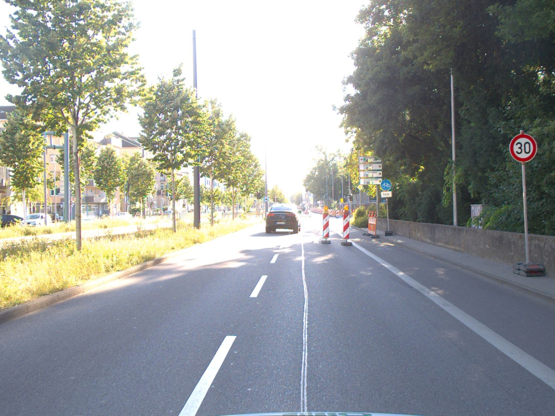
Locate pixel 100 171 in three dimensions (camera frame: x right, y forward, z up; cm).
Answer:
(-1652, 5299, 322)

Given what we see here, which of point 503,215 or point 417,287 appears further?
point 503,215

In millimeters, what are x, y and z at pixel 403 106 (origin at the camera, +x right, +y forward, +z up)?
(5511, 24243, 4225)

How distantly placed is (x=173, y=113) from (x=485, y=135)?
39.7 ft

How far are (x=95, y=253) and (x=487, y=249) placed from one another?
34.1ft

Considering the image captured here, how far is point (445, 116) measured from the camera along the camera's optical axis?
74.8ft

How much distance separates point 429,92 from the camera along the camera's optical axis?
2358 centimetres

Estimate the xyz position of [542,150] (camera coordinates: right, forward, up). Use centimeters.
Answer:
(647, 1345, 135)

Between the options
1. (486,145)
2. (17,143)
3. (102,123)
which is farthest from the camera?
(17,143)

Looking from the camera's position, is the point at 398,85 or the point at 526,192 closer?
the point at 526,192

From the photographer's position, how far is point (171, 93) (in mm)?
23326

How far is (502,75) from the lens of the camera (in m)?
16.0

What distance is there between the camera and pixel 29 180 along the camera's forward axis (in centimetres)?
3346

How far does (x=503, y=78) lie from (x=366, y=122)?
454 inches

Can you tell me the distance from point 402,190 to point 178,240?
65.8 ft

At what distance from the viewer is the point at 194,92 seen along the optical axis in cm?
2351

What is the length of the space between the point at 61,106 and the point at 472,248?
39.4 feet

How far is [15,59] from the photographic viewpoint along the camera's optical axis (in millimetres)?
12162

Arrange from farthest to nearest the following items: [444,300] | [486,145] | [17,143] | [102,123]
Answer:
[17,143] → [486,145] → [102,123] → [444,300]

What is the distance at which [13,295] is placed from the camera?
8.41 metres

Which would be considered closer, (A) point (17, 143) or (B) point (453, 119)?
(B) point (453, 119)

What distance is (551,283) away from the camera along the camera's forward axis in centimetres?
1059

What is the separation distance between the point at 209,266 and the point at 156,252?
2608 mm
